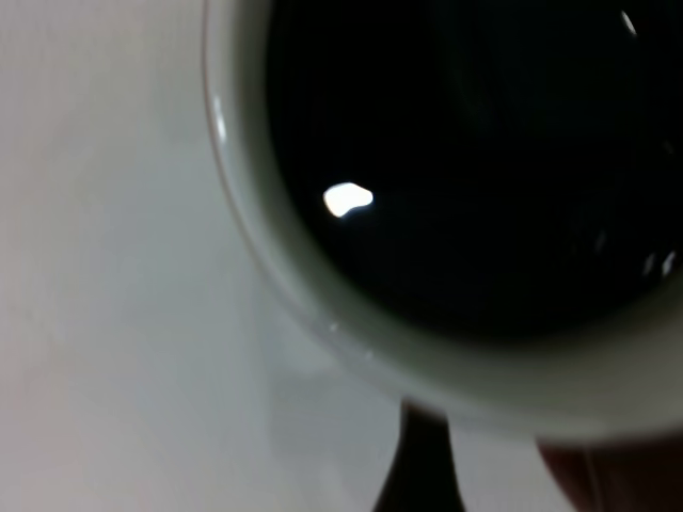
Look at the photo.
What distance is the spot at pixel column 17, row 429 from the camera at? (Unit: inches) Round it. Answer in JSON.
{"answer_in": 7}
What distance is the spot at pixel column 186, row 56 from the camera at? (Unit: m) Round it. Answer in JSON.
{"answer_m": 0.16}
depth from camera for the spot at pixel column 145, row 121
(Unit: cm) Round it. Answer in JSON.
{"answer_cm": 16}
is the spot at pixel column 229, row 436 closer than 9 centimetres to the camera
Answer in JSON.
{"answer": false}
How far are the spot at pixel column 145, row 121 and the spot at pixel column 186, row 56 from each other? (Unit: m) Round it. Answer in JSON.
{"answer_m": 0.02}
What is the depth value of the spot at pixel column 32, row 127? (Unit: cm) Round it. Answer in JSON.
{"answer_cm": 16}
